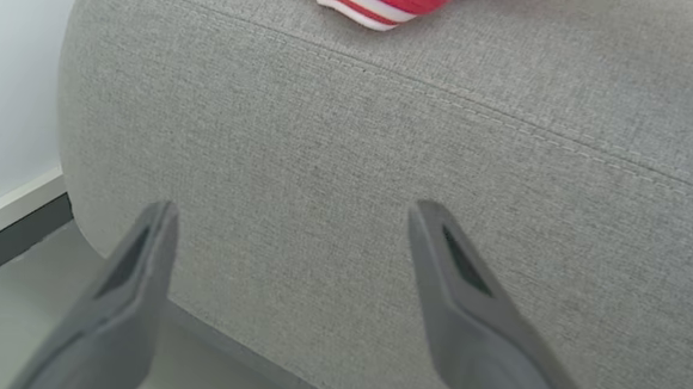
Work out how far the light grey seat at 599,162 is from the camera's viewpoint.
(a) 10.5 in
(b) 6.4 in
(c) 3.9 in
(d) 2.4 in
a
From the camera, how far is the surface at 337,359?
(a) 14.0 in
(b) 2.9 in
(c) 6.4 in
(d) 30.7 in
a
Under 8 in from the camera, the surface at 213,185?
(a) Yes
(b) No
b
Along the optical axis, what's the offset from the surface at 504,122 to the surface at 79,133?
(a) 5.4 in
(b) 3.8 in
b
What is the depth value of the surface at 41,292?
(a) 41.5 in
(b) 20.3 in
b
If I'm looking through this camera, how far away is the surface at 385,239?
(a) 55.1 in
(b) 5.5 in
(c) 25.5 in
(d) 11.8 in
d
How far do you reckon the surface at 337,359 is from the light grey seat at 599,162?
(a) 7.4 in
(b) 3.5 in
a
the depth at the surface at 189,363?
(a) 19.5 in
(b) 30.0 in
a
